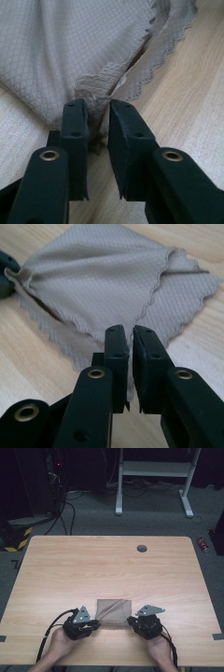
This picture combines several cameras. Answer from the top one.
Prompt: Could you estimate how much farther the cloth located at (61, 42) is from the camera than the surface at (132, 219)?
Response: approximately 21 millimeters

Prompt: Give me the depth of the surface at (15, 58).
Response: approximately 95 millimeters

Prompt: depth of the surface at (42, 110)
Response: approximately 96 millimeters

